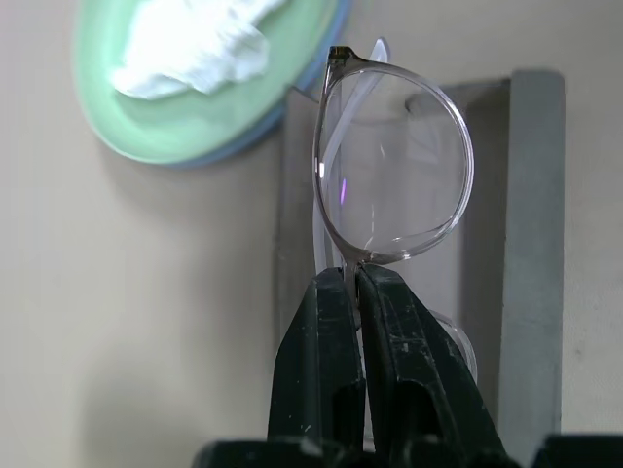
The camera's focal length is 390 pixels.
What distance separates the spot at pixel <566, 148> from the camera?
14.9 cm
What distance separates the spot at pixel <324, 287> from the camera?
8.4 cm
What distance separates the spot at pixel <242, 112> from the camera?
20.4 cm
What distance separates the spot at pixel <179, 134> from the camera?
22.3 cm
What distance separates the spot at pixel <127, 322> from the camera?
26.2 cm
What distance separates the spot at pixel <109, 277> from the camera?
27.2 cm
